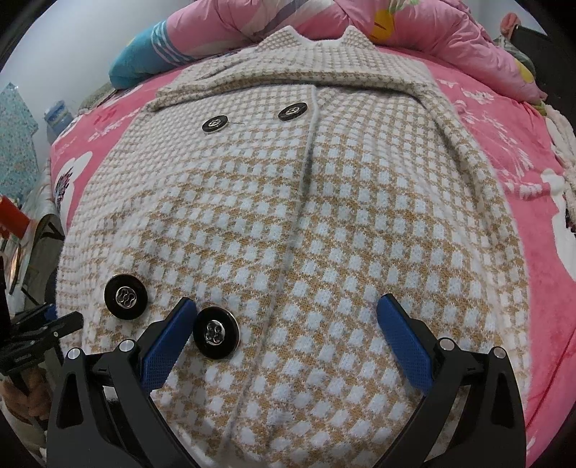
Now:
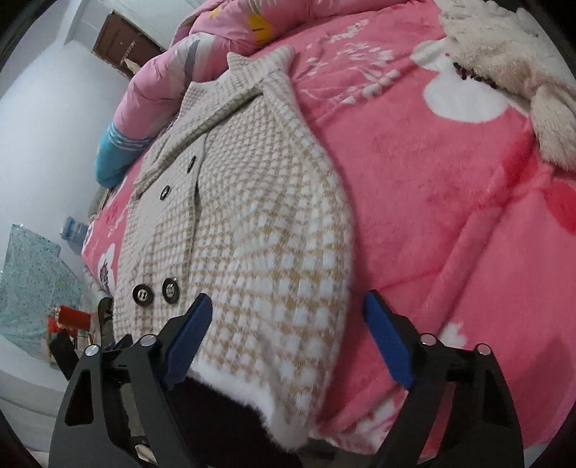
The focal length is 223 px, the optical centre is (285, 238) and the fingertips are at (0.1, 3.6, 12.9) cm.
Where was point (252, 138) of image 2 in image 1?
[405, 143]
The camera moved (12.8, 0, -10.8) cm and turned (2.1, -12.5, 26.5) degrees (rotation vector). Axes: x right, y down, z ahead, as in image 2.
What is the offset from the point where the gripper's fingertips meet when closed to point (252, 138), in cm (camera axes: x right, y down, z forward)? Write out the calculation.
In image 1: (405, 143)
Lens distortion: too large to triangulate
Depth by eye ≈ 23.9 cm
Right of the camera ≈ -3.8 cm
Down from the camera ≈ -11.6 cm
Offset = (right, down, depth) − fingertips = (-3.8, -11.6, 23.9) − (0.1, 3.6, 12.9) = (-3.9, -15.2, 11.0) cm
If I closed now, would that point be between the fingertips? no
